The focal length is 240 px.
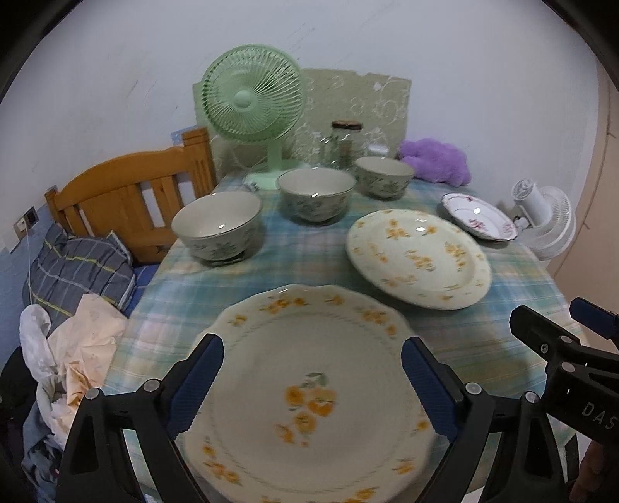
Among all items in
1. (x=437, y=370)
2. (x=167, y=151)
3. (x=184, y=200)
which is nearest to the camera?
(x=437, y=370)

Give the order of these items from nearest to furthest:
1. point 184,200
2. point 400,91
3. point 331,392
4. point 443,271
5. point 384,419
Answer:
1. point 384,419
2. point 331,392
3. point 443,271
4. point 400,91
5. point 184,200

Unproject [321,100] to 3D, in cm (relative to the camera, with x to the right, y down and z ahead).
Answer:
(2.4, -44.2, 50.6)

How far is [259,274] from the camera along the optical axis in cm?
30.0

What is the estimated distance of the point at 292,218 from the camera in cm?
40.1

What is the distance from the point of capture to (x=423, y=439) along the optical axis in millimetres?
126

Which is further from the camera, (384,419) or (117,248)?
(117,248)

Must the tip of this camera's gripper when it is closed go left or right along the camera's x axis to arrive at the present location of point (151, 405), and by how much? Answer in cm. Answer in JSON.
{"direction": "left", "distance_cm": 5.2}

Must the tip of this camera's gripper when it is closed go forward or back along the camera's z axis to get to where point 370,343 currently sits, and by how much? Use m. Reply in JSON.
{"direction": "forward", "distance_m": 0.080}

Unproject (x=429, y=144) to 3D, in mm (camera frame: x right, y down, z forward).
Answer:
(317, -339, 522)

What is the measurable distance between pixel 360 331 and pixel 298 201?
20.3cm

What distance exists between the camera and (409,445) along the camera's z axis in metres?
0.129

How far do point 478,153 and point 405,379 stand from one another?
763 millimetres

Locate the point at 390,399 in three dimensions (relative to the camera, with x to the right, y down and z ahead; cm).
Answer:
(6.6, 10.9, 17.2)

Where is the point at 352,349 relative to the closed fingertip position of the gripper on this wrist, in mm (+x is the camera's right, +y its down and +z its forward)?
(38, 40, 81)

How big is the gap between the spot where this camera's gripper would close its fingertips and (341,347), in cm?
9.7

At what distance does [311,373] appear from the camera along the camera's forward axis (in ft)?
0.660

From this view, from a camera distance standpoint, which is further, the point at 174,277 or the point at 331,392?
the point at 174,277

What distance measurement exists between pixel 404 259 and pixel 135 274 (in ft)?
2.845

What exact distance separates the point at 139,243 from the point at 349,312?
911 millimetres

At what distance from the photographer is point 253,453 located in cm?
14.1

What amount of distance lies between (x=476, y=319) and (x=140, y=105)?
93.4cm

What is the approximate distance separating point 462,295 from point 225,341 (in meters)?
0.253

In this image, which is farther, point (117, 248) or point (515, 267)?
point (117, 248)

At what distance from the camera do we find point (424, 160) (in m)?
0.532

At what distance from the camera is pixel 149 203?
2.192ft

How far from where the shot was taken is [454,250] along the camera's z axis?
0.311 m
